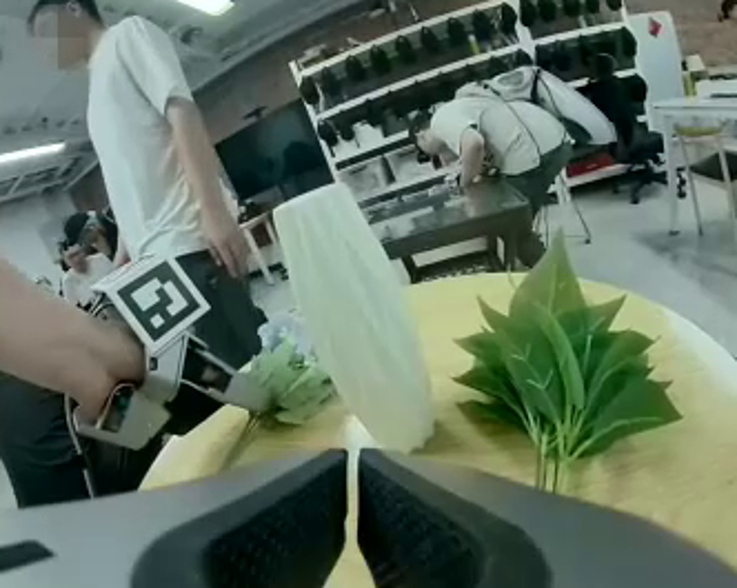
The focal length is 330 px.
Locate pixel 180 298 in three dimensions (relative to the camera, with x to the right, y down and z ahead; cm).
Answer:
(-16.3, 0.4, 27.0)

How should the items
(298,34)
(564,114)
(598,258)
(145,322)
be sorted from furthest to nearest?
(298,34) → (598,258) → (564,114) → (145,322)

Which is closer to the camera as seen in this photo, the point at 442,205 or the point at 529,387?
the point at 529,387

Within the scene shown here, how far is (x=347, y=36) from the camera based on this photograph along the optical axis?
2.863 meters

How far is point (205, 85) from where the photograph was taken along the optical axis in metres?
3.328

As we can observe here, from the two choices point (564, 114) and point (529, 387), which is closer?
point (529, 387)

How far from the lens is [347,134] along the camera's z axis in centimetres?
286.0

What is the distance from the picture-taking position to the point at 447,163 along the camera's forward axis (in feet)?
9.345

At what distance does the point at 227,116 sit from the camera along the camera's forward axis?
345.9 cm

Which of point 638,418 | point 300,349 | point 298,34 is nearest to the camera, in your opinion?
point 638,418

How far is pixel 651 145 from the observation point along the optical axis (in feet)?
6.589

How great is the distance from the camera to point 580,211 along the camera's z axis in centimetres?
241.4

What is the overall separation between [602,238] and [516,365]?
90.41 inches

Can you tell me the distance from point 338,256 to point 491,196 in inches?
44.88

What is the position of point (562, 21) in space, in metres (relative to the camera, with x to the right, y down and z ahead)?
(1.647, -2.297, 2.133)

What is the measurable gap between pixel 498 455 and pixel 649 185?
3187 mm

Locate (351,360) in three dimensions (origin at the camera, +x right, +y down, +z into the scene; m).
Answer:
(-0.010, 0.042, 0.208)

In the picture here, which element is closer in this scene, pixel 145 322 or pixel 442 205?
pixel 145 322

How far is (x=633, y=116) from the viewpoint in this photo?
1.987 meters

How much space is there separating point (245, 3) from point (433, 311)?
150.82 inches

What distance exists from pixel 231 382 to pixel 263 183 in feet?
11.742

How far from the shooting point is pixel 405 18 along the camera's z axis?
2.507m

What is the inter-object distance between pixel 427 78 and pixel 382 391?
3.052 metres
